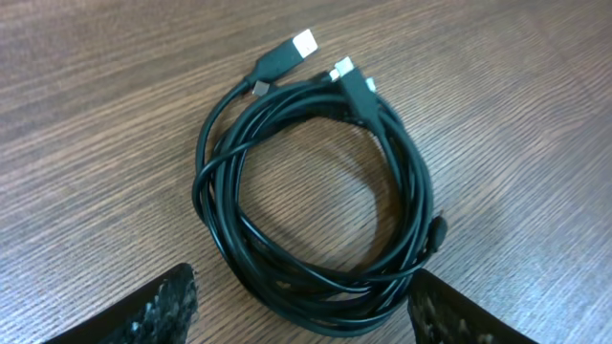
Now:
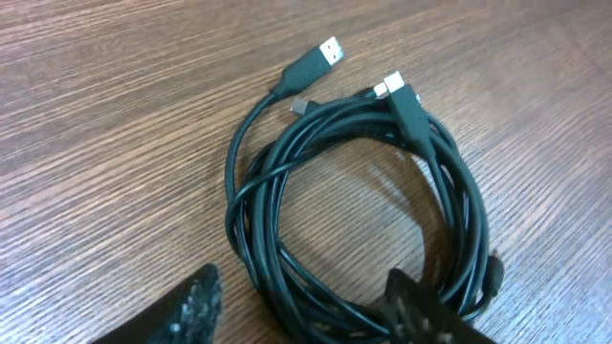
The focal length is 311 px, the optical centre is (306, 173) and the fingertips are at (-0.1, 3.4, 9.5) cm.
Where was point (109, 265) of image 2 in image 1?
[110, 220]
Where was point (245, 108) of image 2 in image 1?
[230, 85]
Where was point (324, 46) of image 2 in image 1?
[297, 39]
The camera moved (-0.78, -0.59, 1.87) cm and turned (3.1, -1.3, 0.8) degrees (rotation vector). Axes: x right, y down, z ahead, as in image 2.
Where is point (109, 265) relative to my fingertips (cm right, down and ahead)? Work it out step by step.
Match in image 1: (110, 220)
Lens distortion: small
Without the rotation = (110, 220) rotated by (-3.1, 1.3, -0.8) degrees = (119, 239)
Parallax in y = 239 - 265 = -26 px
Pixels from centre = 239 - 173 = 66 px
Depth = (focal length * move down - pixels from centre * move ahead) / parallax = (311 * (-0.59) - 66 * 1.87) / (-26) = (-183.49 - 123.42) / (-26) = -306.91 / (-26) = 11.8 cm
Right of the camera = (x - centre x) * depth / focal length = (109 - 306) * 11.8 / 311 = -7.5 cm
Down from the camera = (y - centre y) * depth / focal length = (265 - 173) * 11.8 / 311 = 3.5 cm
Offset = (right, down, depth) - fingertips = (-7.5, 3.5, 11.8) - (-0.1, 3.4, 9.5) = (-7.4, 0.1, 2.3) cm
Would the fingertips close on that exact spot? no
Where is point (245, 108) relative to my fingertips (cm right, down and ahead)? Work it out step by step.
Match in image 1: (230, 85)
Lens distortion: small
Without the rotation = (230, 85) rotated by (-3.1, 1.3, -0.8) degrees = (237, 104)
Parallax in x = 237 - 245 = -8 px, too small to triangulate
Depth by eye: about 15.4 cm
Right of the camera = (x - centre x) * depth / focal length = (245 - 306) * 15.4 / 311 = -3.0 cm
Down from the camera = (y - centre y) * depth / focal length = (108 - 173) * 15.4 / 311 = -3.2 cm
Offset = (right, down, depth) - fingertips = (-3.0, -3.2, 15.4) - (-0.1, 3.4, 9.5) = (-2.9, -6.6, 5.9) cm
Would the fingertips close on that exact spot? no
